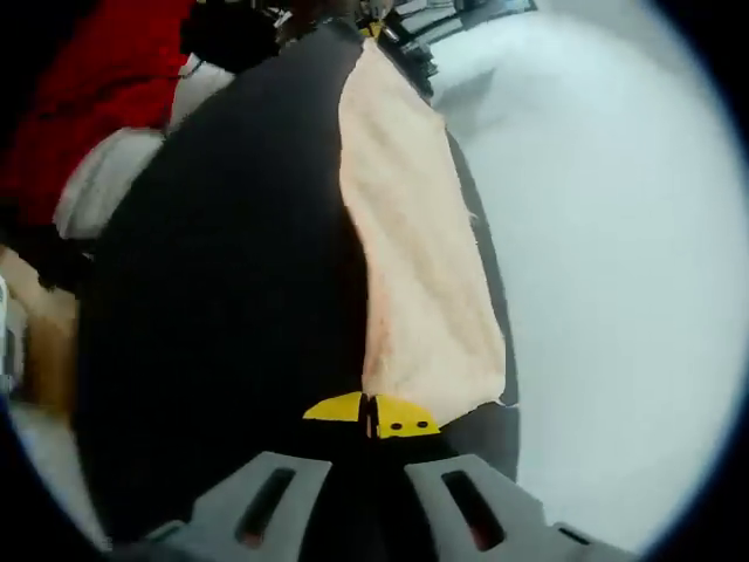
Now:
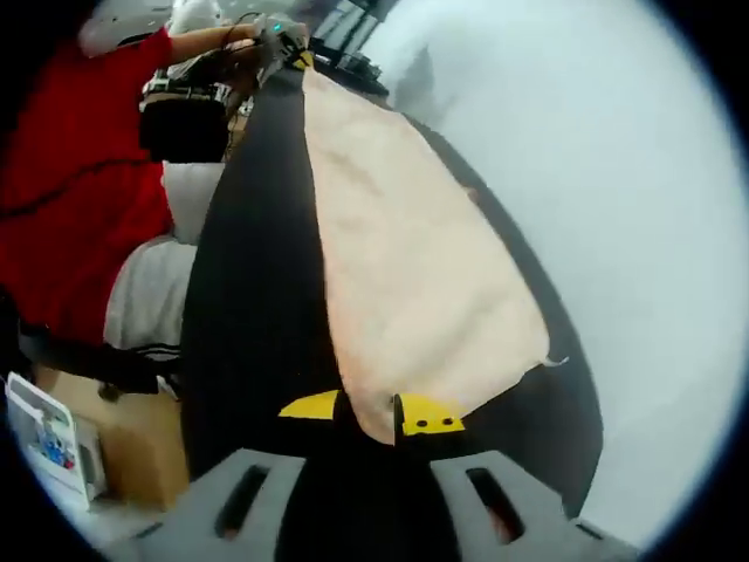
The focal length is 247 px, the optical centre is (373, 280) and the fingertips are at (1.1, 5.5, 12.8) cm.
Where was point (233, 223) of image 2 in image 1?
[237, 134]
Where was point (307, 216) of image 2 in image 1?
[325, 156]
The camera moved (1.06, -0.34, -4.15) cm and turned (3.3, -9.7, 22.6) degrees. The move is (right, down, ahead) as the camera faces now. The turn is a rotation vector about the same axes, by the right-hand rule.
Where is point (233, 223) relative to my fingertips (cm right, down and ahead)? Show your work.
Match in image 1: (237, 134)
Lens distortion: too large to triangulate
Depth ≈ 14.9 cm
Right of the camera ≈ -9.7 cm
Down from the camera ≈ -4.0 cm
Offset = (right, down, depth) - fingertips = (-9.7, -4.0, 14.9) - (1.1, 5.5, 12.8) = (-10.8, -9.5, 2.1) cm
Between the fingers? no
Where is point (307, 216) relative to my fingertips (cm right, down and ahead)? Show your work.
Match in image 1: (325, 156)
Lens distortion: too large to triangulate
Depth ≈ 18.7 cm
Right of the camera ≈ -5.3 cm
Down from the camera ≈ -5.1 cm
Offset = (right, down, depth) - fingertips = (-5.3, -5.1, 18.7) - (1.1, 5.5, 12.8) = (-6.4, -10.6, 5.9) cm
Between the fingers? no
